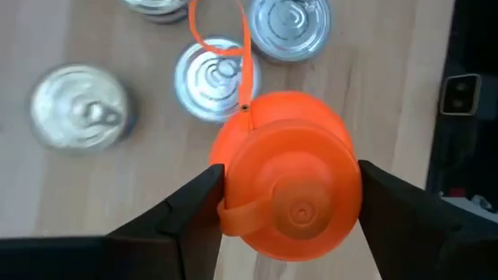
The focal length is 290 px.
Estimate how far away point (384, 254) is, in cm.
8.2
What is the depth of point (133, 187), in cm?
30.5
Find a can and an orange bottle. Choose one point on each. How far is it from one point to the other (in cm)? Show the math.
Can: at (289, 12), depth ~ 28.8 cm
Orange bottle: at (291, 204), depth ~ 8.5 cm
Difference across the image ~ 13.4 cm
Depth difference = 28.8 - 8.5 = 20.3 cm
Straight-line distance = sqrt(difference across the image**2 + depth difference**2) = sqrt(13.4**2 + 20.3**2) = 24.3 cm
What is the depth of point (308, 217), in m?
0.086
